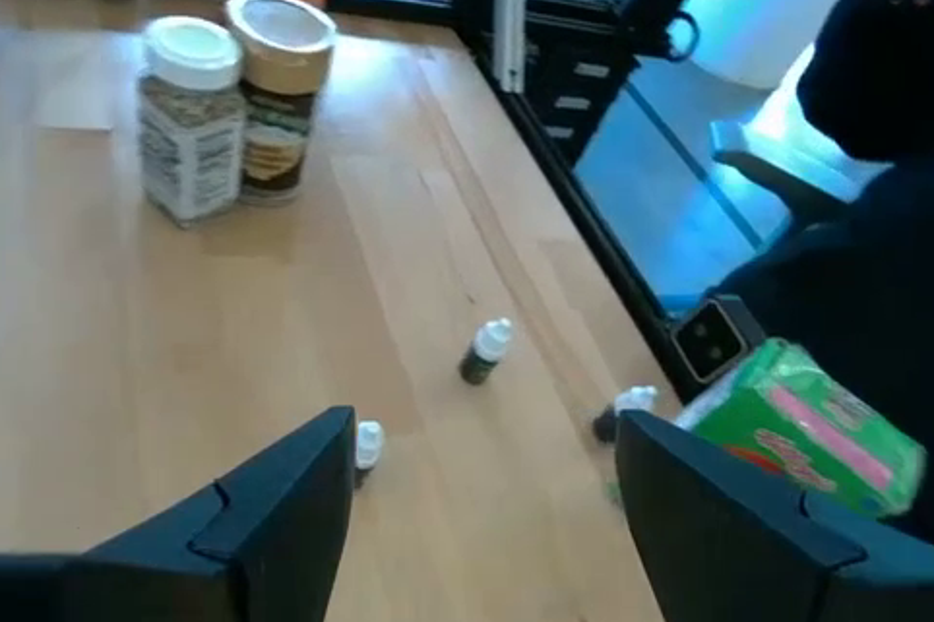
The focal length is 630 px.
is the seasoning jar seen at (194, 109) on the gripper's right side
No.

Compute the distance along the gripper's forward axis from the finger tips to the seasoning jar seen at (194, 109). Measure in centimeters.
Estimated 23.8 centimeters.

